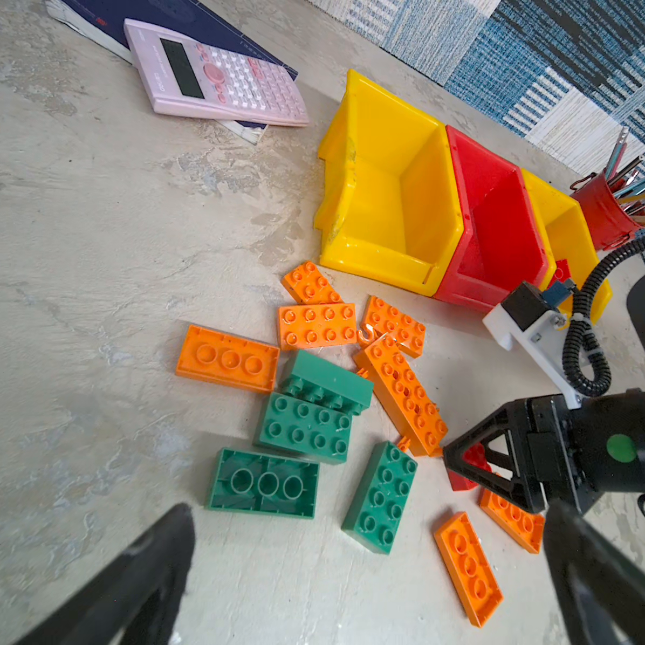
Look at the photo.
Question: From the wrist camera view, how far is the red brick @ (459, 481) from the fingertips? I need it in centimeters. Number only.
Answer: 24.7

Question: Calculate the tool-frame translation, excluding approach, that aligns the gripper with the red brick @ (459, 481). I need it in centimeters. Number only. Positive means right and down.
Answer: (8.0, 17.5)

